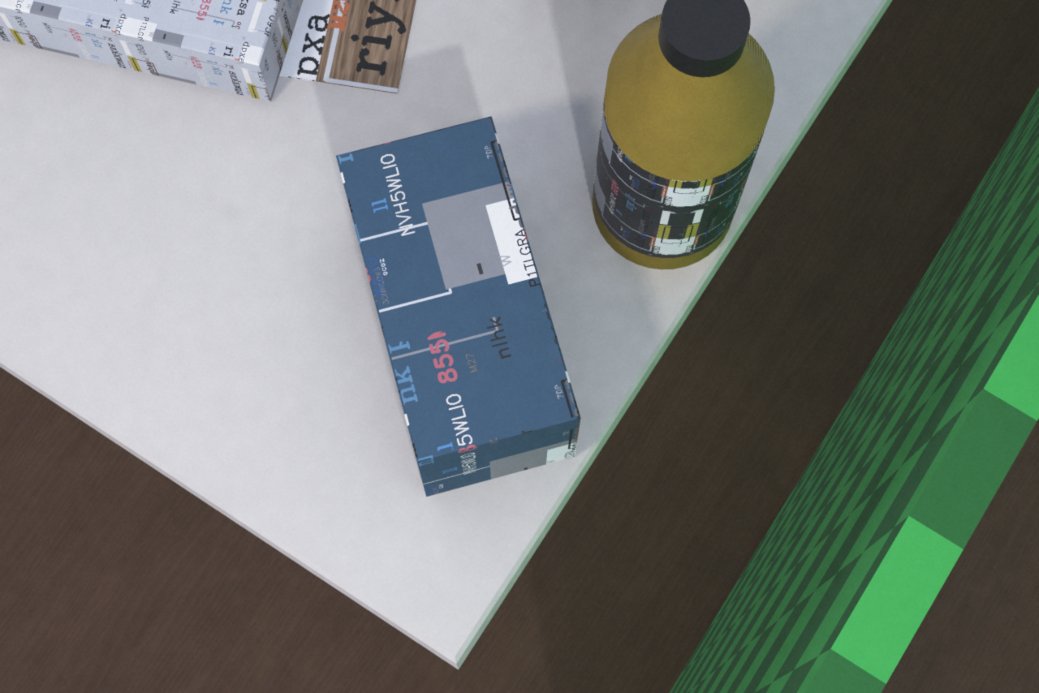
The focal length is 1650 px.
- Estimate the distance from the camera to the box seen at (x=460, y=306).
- About 0.63 m from the camera.
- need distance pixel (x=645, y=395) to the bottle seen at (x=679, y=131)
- That's roughly 1.04 m.
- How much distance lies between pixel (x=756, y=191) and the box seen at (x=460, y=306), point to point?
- Estimated: 0.16 m.
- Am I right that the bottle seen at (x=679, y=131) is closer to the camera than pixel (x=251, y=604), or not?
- Yes
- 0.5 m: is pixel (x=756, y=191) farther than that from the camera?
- Yes
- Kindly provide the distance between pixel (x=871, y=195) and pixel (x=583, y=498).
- ~0.43 m
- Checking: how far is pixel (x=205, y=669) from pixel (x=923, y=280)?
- That's roughly 0.78 m.
